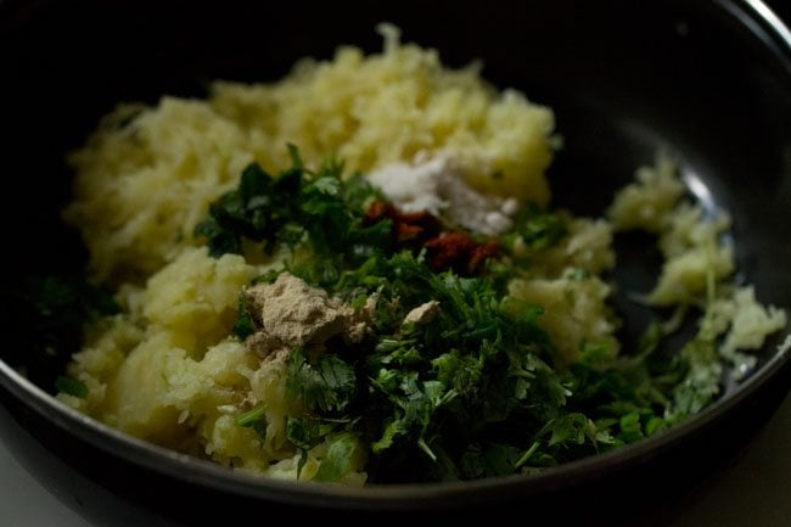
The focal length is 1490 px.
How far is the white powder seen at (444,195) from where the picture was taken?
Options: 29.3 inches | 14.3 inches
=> 14.3 inches
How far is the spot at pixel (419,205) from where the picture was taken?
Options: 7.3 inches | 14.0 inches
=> 14.0 inches
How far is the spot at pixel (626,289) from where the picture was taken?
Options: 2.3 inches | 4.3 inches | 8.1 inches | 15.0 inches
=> 15.0 inches
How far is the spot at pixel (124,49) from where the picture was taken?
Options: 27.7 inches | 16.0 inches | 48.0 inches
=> 16.0 inches
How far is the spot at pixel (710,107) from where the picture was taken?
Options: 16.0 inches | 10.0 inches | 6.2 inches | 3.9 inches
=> 16.0 inches
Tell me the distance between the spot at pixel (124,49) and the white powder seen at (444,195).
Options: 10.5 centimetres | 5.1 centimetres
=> 10.5 centimetres
